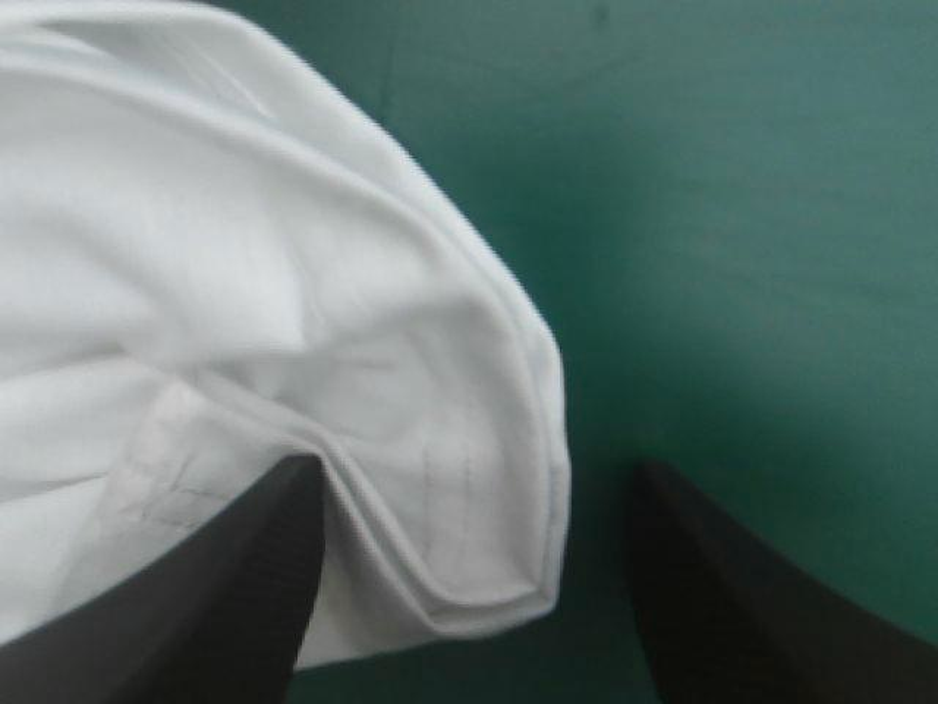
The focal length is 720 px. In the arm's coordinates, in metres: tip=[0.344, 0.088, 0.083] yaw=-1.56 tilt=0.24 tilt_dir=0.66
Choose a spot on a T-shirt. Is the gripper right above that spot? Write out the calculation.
T-shirt: pixel (469, 558)
Going straight down, the gripper lands at: (475, 508)
Offset right in the picture ≈ 0.000 m
Offset up in the picture ≈ -0.007 m
Picture right, in the arm's axes = (cos(yaw), sin(yaw)) = (cos(-1.56), sin(-1.56)) = (0.011, -1.000)
Picture up, in the arm's axes = (-sin(yaw), cos(yaw)) = (1.000, 0.011)
Move = offset right · picture right + offset up · picture up = 0.000 · (0.011, -1.000) + (-0.007) · (1.000, 0.011) = (-0.007, 0.000) m
Goal = tip + move = (0.344, 0.088) + (-0.007, 0.000) = (0.337, 0.088) m
Length of the move = √((-0.007)² + 0.000²) = 0.007 m
Lined up (within 0.02 m)? 0.007 < 0.02, so yes
